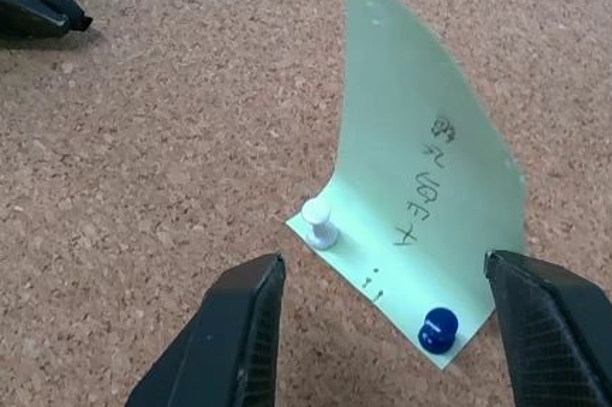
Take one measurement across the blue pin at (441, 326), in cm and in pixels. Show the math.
Physical span ~ 1.0 cm
Edges: (429, 352), (449, 310)
Span in pixels = sqrt((449 - 429)**2 + (352 - 310)**2) = 47 px
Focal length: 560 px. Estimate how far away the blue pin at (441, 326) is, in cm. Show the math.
Depth = focal length * physical span / span in pixels = 560 * 1.0 / 47 = 11.9 cm
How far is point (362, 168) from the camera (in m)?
0.129
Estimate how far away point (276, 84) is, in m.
0.163
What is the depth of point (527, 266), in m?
0.089
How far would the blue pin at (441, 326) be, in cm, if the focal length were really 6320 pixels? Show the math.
Depth = focal length * physical span / span in pixels = 6320 * 1.0 / 47 = 134.5 cm
